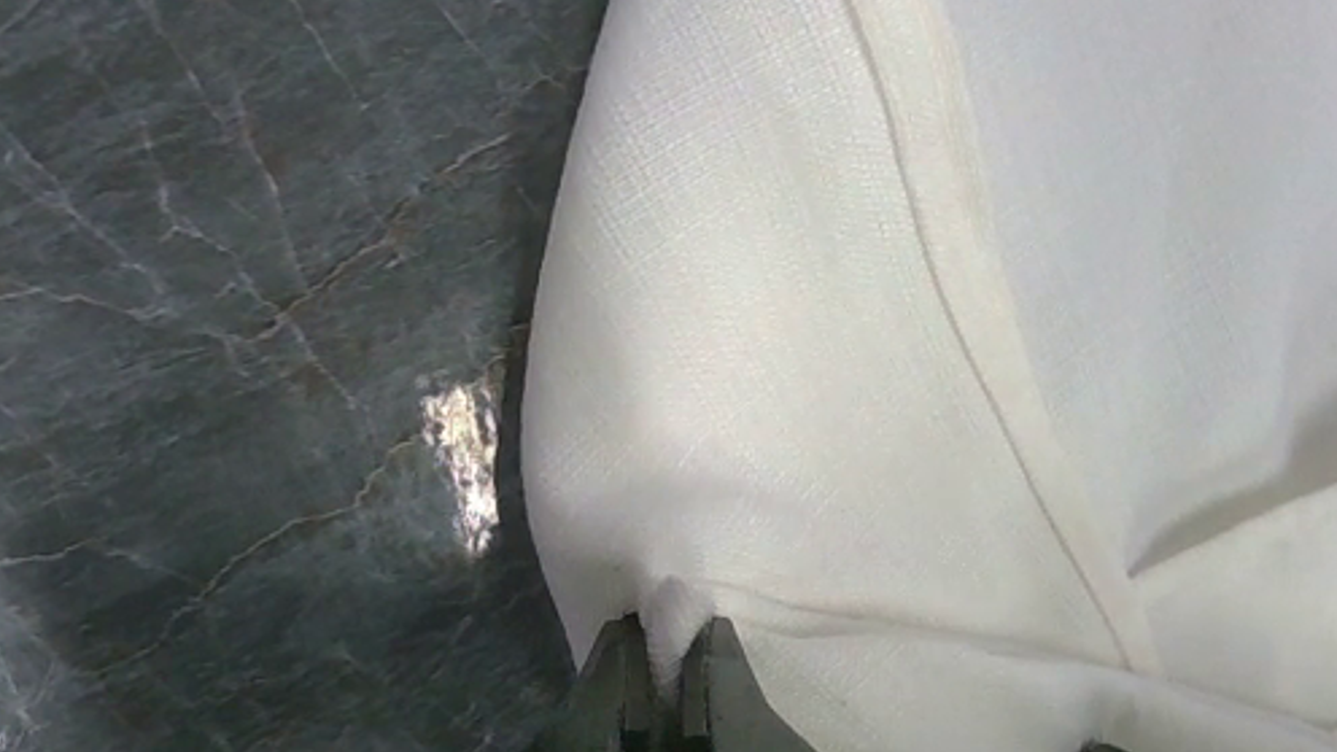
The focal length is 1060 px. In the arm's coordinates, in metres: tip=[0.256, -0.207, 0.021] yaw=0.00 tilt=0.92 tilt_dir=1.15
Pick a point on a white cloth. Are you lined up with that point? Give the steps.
White cloth: at (1031, 335)
Where the gripper would land if it went straight down: (631, 630)
Gap right in the image ≈ 0.080 m
Gap up in the image ≈ 0.048 m
Image right, in the arm's axes = (cos(yaw), sin(yaw)) = (cos(0.00), sin(0.00)) = (1.000, 0.000)
Image up, in the arm's axes = (-sin(yaw), cos(yaw)) = (0.000, 1.000)
Move = gap right · image right + gap up · image up = 0.080 · (1.000, 0.000) + 0.048 · (0.000, 1.000) = (0.080, 0.048) m
New position = tip + move = (0.256, -0.207) + (0.080, 0.048) = (0.336, -0.159) m
Length of the move = √(0.080² + 0.048²) = 0.093 m
Lined up (within 0.02 m)? 0.093 ≥ 0.02, so no
